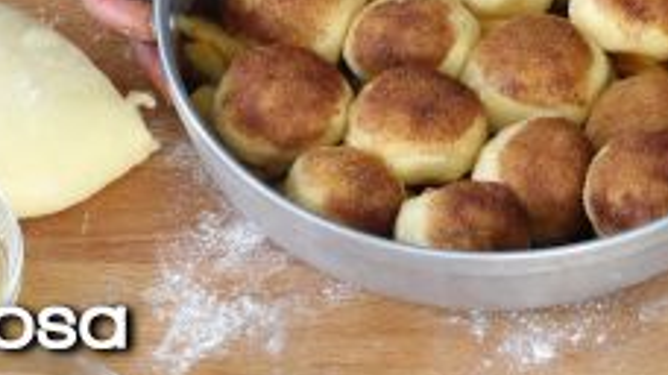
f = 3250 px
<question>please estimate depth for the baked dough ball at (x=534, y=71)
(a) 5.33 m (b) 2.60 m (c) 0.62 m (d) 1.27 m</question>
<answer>(d)</answer>
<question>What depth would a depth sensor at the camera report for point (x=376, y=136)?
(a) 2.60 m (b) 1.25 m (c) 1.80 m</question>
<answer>(b)</answer>
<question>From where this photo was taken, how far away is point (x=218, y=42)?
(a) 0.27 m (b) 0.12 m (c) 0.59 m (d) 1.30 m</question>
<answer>(d)</answer>
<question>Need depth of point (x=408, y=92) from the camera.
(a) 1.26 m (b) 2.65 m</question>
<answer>(a)</answer>
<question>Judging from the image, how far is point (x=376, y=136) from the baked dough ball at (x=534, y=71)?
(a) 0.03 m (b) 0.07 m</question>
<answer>(b)</answer>
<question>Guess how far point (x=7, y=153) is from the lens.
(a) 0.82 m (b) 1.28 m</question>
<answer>(b)</answer>
